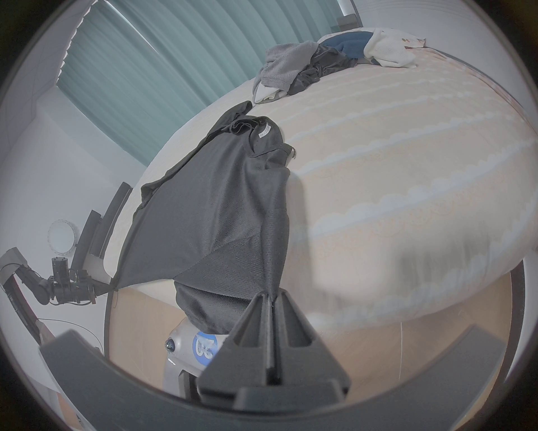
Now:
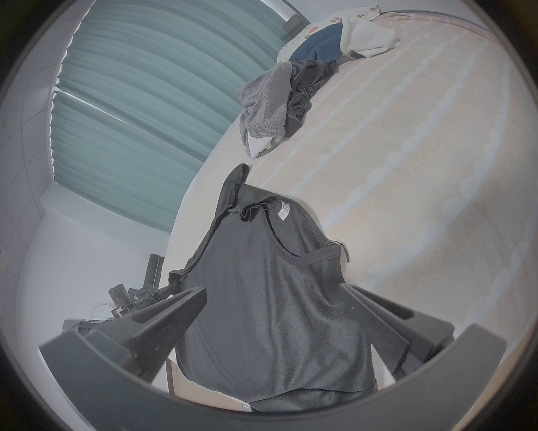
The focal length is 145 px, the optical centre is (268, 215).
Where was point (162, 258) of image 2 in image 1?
[132, 188]
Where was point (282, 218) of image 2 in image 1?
[261, 136]
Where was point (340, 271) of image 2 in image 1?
[284, 161]
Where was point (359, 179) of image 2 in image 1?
[323, 120]
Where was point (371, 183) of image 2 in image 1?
[329, 123]
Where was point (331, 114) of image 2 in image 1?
[328, 88]
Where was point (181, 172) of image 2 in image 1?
[181, 110]
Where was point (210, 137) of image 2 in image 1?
[222, 85]
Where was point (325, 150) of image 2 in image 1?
[310, 105]
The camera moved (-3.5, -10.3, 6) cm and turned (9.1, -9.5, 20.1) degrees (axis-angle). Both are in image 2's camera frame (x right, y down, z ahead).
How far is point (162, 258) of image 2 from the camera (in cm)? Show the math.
Same point in image 1: (132, 188)
Lens distortion: too large to triangulate
Estimated depth ≈ 210.5 cm
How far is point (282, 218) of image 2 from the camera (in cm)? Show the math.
Same point in image 1: (261, 136)
Lens distortion: too large to triangulate
Estimated depth ≈ 21.1 cm
